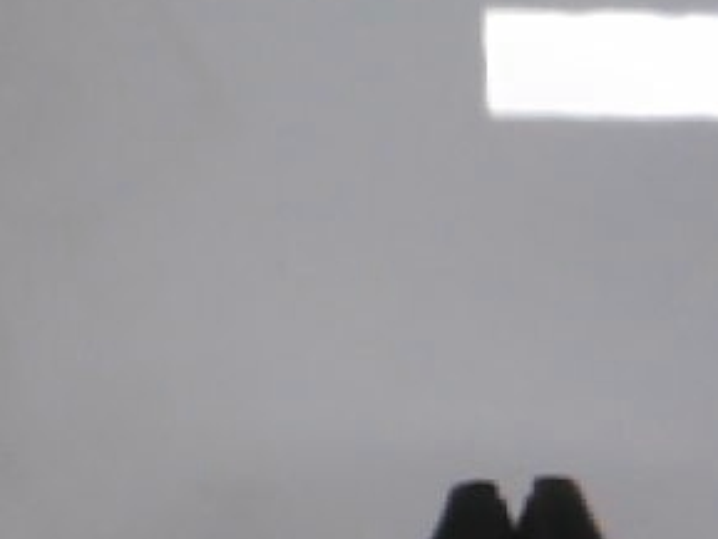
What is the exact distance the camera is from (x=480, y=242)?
209mm

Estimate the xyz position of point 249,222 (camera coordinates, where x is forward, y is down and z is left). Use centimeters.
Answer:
(22.1, -0.8, 1.9)

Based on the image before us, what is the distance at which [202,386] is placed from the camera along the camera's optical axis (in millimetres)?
213

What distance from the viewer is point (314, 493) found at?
0.666 feet

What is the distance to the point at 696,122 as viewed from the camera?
205mm

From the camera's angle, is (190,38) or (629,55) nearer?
(629,55)

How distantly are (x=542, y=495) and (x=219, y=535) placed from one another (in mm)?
103

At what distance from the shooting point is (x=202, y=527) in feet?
0.68

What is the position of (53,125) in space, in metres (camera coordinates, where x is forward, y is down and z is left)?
(0.237, -0.027, 0.056)

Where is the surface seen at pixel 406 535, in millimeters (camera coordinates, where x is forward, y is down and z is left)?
(197, 43, -8)

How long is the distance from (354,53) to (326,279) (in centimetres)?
4.4

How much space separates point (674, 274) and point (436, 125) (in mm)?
51

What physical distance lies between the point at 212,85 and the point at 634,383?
9.6 cm

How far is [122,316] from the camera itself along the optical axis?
0.22 meters

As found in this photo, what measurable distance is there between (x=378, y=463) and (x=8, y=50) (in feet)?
0.36

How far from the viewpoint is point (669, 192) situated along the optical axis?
20.3cm

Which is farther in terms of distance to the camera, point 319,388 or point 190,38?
point 190,38

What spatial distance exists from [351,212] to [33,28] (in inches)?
3.00

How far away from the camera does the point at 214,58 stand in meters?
0.23

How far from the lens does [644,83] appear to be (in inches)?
8.26

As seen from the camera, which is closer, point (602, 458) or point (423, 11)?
point (602, 458)
